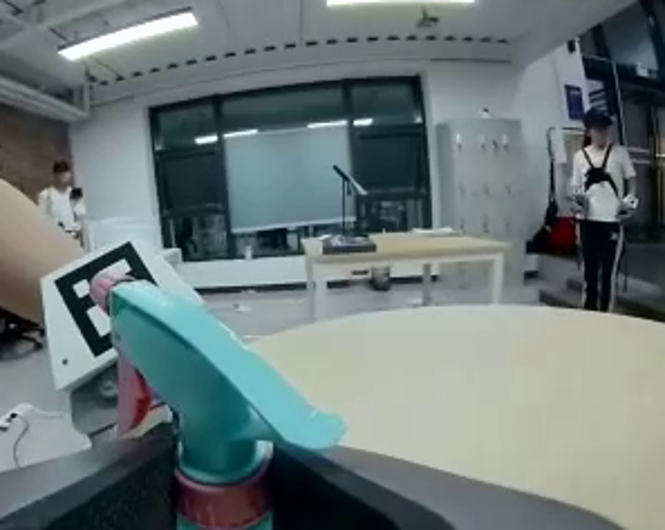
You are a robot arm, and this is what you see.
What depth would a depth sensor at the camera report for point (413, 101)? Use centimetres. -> 429 centimeters
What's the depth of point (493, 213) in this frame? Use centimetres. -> 389 centimeters
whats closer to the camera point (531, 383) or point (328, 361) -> Point (531, 383)
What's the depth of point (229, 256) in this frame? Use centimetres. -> 435 centimeters
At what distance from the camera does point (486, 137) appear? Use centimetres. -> 372 centimeters
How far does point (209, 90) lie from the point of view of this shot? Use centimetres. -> 383 centimeters
